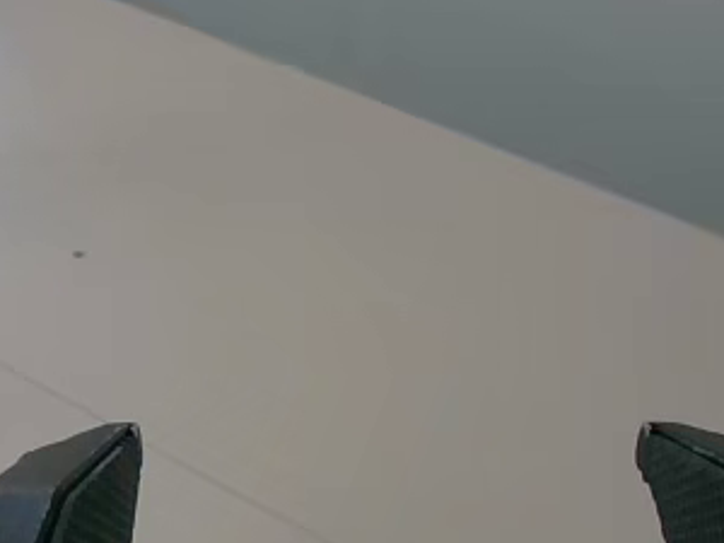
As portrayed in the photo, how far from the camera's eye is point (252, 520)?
0.34m

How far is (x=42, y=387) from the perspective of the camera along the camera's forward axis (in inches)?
14.58

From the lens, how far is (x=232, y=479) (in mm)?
353

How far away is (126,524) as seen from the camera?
0.304ft

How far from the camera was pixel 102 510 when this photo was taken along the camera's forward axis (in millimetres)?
84

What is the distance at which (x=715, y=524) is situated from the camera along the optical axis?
0.09 meters

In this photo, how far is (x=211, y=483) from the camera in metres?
0.35
